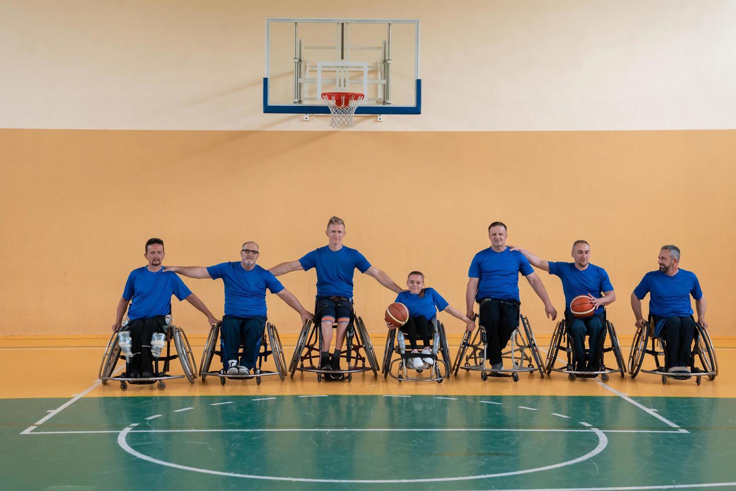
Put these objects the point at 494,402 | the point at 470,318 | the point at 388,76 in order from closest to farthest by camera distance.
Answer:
the point at 494,402 → the point at 470,318 → the point at 388,76

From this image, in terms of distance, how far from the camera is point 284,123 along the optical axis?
903 cm

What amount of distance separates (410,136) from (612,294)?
11.7 feet

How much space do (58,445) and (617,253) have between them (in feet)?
22.4

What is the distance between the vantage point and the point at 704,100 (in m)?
9.02

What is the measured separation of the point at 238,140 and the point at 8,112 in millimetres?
2711

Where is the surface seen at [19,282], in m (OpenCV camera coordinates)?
(-4.09, 0.44, 8.84)

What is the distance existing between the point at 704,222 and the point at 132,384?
6753mm

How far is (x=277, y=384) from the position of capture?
6117mm

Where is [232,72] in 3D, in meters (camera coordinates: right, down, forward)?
(-1.61, -2.06, 8.97)

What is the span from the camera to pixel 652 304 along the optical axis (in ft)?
20.9

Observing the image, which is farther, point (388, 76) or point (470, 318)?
point (388, 76)

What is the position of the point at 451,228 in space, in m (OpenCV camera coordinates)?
(1.00, -0.21, 9.02)

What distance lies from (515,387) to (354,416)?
1684 mm

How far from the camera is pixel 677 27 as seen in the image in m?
9.02

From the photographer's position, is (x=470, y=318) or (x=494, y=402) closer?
(x=494, y=402)

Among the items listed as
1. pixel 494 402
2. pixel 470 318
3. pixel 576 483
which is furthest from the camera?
pixel 470 318

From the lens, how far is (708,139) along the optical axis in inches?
355

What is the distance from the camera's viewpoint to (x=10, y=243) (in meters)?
8.84

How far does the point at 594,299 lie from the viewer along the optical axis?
6223 millimetres

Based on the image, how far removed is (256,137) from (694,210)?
5.31 m

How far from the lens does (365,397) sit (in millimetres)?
5598

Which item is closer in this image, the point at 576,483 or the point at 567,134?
the point at 576,483
